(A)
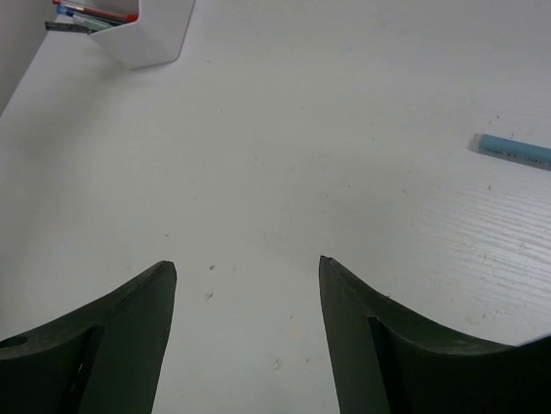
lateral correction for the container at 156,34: left
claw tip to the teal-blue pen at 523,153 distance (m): 0.241
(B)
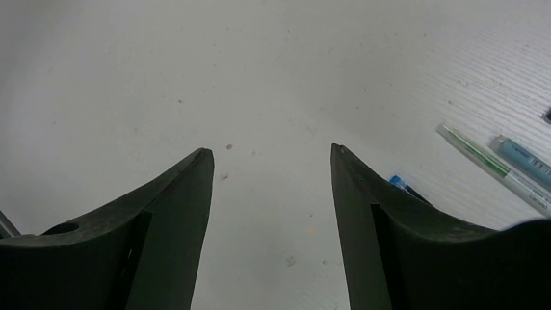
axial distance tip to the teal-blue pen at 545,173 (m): 0.041
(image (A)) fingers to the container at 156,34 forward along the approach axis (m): 0.368
